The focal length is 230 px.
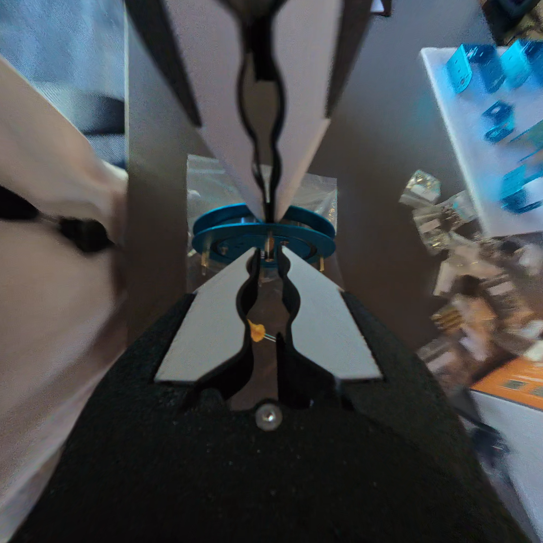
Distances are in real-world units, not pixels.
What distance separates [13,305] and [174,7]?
0.631 ft

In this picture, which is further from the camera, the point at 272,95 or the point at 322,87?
the point at 272,95

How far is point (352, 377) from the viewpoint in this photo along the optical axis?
0.208ft

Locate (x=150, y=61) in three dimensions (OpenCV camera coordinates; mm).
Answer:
(-158, -275, 298)

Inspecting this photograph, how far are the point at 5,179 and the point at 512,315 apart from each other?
50.9cm

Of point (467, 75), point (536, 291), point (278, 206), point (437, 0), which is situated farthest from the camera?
point (437, 0)

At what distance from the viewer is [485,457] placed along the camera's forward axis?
0.728 feet

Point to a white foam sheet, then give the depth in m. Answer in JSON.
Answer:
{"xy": [458, 147], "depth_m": 0.324}

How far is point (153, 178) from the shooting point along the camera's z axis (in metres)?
0.266

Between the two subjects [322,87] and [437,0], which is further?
[437,0]

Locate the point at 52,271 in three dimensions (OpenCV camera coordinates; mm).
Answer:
(-172, 0, 179)

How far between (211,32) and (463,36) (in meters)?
0.539

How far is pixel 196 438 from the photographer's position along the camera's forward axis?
0.048 m

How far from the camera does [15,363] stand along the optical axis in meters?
0.149

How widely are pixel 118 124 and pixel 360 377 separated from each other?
1.761 ft

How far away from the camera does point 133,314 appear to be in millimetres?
232

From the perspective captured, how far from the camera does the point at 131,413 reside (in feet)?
0.183

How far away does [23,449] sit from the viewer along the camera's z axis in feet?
0.542
